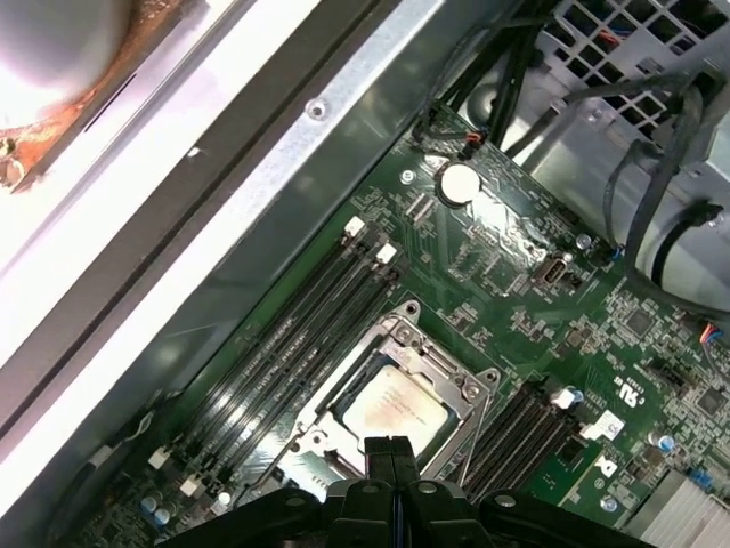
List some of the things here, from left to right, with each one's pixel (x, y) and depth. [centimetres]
- silver metal cylinder: [53, 51]; 22.9 cm
- black cable: [59, 515]; 18.8 cm
- black memory slot: [256, 360]; 23.4 cm
- black memory slot: [283, 364]; 23.4 cm
- black memory slot: [358, 309]; 23.4 cm
- green motherboard: [509, 281]; 24.1 cm
- black cable: [521, 55]; 24.8 cm
- black cable: [638, 148]; 25.0 cm
- black cable: [673, 83]; 19.5 cm
- black cable: [688, 123]; 17.2 cm
- black cable: [699, 214]; 25.1 cm
- black cable: [706, 347]; 22.6 cm

